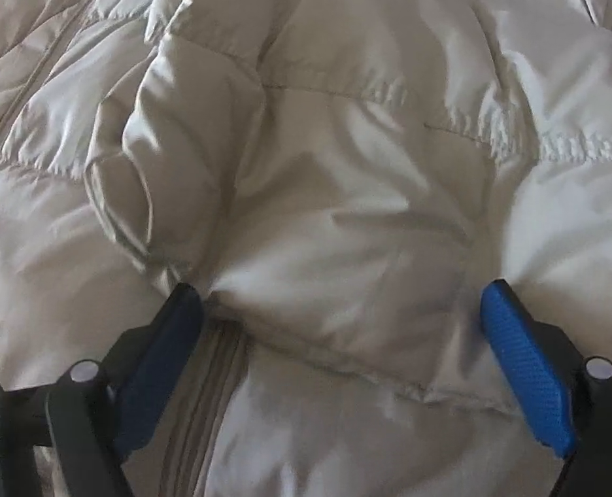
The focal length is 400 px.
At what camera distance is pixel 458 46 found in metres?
0.139

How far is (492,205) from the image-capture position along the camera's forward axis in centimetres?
11.6

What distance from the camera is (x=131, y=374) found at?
7.4 centimetres

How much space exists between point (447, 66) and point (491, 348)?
0.342 ft

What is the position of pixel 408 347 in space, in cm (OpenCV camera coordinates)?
(2.6, 2.7, 10.2)

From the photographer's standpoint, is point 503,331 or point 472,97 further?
point 472,97

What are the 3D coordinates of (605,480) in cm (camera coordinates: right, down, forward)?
(4.5, 4.0, 4.3)

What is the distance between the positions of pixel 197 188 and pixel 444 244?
73mm

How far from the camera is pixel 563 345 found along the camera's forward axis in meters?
0.076

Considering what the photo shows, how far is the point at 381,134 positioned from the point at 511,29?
8.8cm

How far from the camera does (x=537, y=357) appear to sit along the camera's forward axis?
0.075m

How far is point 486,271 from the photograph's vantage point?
111 mm

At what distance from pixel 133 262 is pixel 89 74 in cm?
9.2

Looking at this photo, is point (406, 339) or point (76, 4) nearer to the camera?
point (406, 339)

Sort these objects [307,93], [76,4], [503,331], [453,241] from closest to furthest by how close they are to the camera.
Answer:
[503,331], [453,241], [307,93], [76,4]

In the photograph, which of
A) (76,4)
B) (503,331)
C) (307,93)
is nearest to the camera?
(503,331)

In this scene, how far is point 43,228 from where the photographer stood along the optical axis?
0.372ft

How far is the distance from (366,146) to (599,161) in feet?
0.290

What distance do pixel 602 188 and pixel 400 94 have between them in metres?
0.082

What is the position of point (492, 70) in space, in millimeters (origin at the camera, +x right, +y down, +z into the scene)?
(72, -68, 134)

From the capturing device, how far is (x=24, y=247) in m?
0.109

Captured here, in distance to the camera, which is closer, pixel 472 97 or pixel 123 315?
pixel 123 315

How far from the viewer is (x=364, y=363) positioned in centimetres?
10.1
